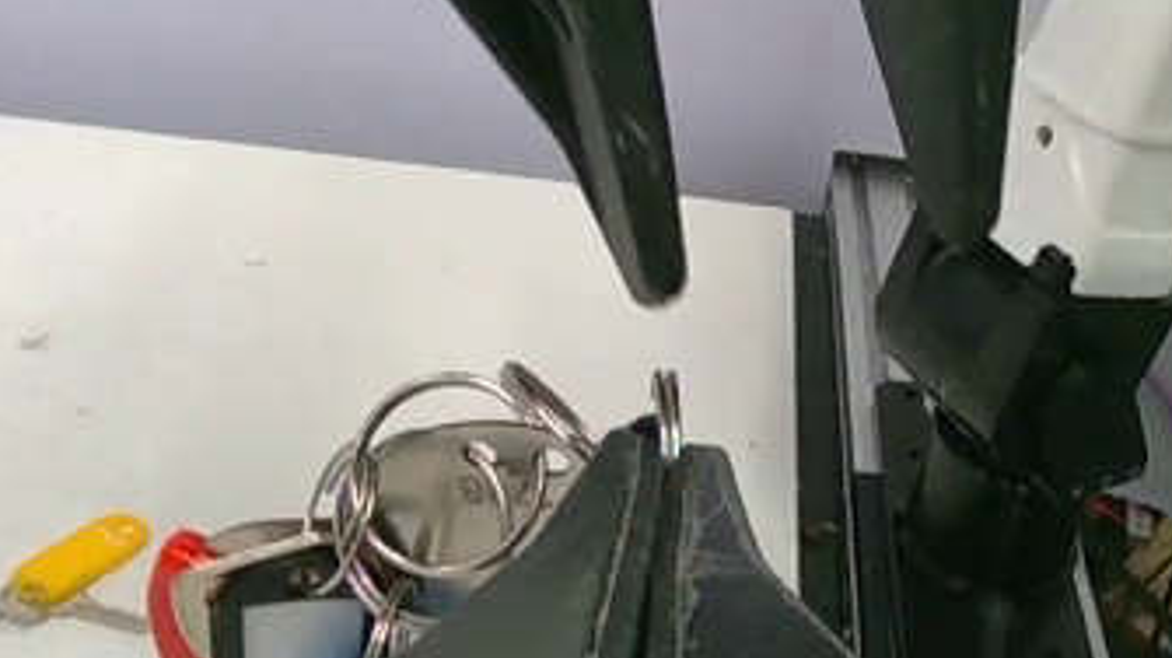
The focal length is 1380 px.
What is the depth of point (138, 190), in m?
0.667
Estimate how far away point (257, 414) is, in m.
0.545
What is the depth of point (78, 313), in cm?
58.4
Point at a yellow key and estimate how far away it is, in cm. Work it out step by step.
Pixel: (64, 572)
Edge pixels: (18, 601), (140, 519)
Size in pixels = √((140 − 18)² + (601 − 519)²) = 147 px
Real size ≈ 4.7 cm
Depth = focal length × real size / size in pixels = 1380 × 4.7 / 147 = 44.1 cm
